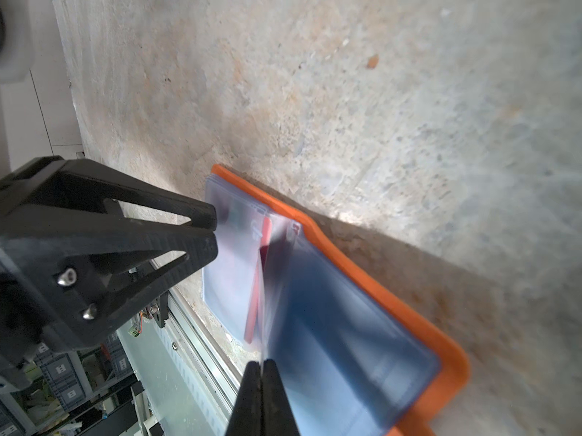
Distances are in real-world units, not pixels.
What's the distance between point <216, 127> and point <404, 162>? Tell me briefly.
Point <216, 127> and point <404, 162> are 10.5 centimetres apart.

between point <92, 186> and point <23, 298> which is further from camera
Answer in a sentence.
As for point <92, 186> and point <23, 298>, the farther away is point <92, 186>.

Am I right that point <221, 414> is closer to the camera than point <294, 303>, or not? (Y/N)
N

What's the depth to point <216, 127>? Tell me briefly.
Point <216, 127> appears at a camera distance of 14.4 centimetres.

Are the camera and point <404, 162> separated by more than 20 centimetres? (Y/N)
N

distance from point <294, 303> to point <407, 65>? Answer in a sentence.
Measured point to point, point <294, 303> and point <407, 65> are 9.1 centimetres apart.

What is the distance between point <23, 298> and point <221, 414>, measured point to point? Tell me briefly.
The distance from point <23, 298> to point <221, 414> is 22.4 centimetres.

